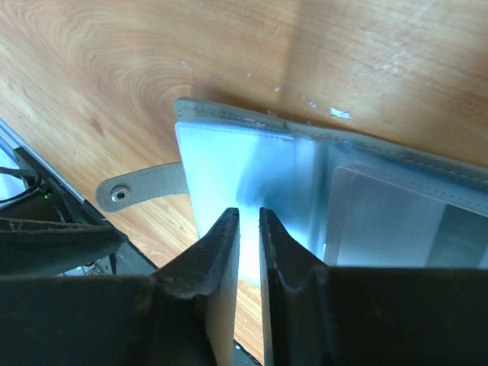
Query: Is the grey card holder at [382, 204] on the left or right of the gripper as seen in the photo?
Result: right
